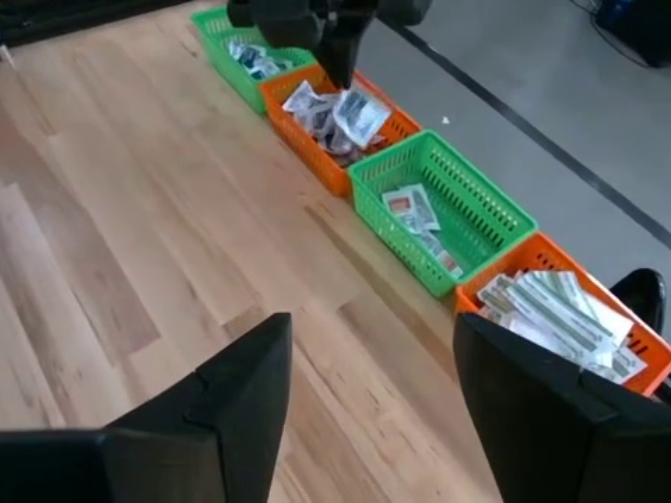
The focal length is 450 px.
Which has the larger distance to the camera, the spot at [660, 228] or the spot at [488, 57]? Use a full sentence.
Depth comparison of the spot at [660, 228] and the spot at [488, 57]: the farther is the spot at [488, 57].
Which has the larger distance to the camera, the spot at [396, 34] or the spot at [239, 38]? Use a full sentence.
Depth comparison of the spot at [396, 34] and the spot at [239, 38]: the farther is the spot at [396, 34].
Which has the larger distance to the camera, the spot at [650, 337] or the spot at [579, 76]? Use a full sentence.
Depth comparison of the spot at [650, 337] and the spot at [579, 76]: the farther is the spot at [579, 76].
